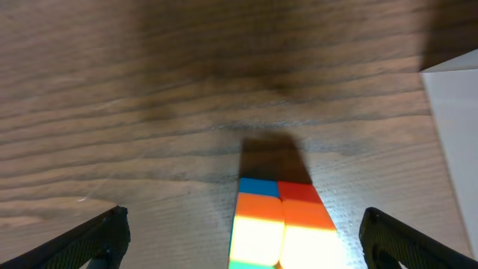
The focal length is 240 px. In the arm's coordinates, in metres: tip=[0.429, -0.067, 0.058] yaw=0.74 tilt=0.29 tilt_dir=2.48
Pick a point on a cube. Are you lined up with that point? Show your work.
Cube: pixel (278, 223)
Spot straight below the gripper: (244, 168)
Gap right in the image: about 0.018 m
Gap up in the image: about -0.011 m
Image right, in the arm's axes = (cos(yaw), sin(yaw)) = (cos(0.74), sin(0.74)) = (0.738, 0.674)
Image up, in the arm's axes = (-sin(yaw), cos(yaw)) = (-0.674, 0.738)
Move = gap right * image right + gap up * image up = 0.018 * (0.738, 0.674) + (-0.011) * (-0.674, 0.738) = (0.021, 0.004) m
Goal = tip + move = (0.429, -0.067) + (0.021, 0.004) = (0.450, -0.063) m
Length of the move = sqrt(0.021^2 + 0.004^2) = 0.021 m
Lined up (within 0.02 m)? 0.021 >= 0.02, so no
